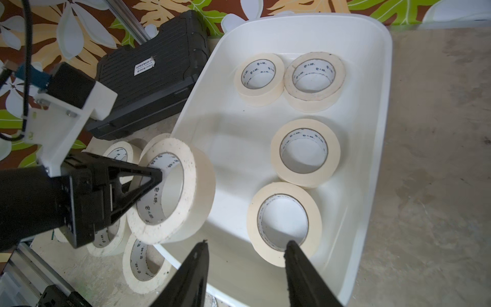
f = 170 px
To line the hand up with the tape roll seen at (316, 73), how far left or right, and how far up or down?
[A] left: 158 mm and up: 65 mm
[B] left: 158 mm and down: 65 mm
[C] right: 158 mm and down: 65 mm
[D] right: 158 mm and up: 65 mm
[D]
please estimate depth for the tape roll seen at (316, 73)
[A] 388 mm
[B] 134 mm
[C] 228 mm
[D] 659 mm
[A]
